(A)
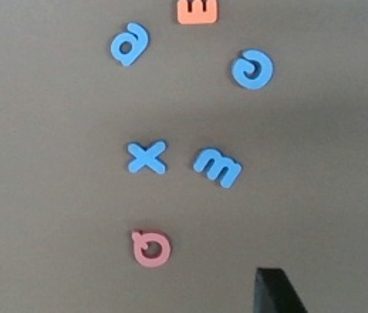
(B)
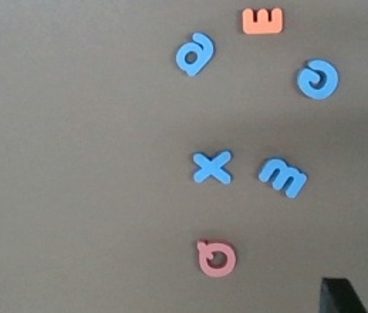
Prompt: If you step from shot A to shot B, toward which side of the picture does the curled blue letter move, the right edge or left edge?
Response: right edge

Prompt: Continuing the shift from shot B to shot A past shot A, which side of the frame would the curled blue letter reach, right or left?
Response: left

